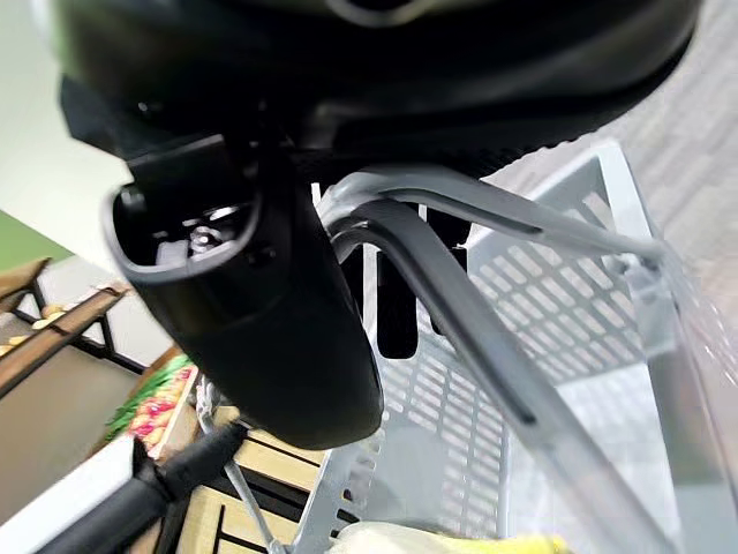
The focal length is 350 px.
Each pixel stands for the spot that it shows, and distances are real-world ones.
The distance separating the spot at [123, 121] and the spot at [692, 162] is roughly 126.3 cm.
In camera coordinates, the spot at [692, 102] has a depth of 100.9 cm.
Of the spot at [477, 529] and the spot at [572, 429], the one nearer the lens is the spot at [572, 429].
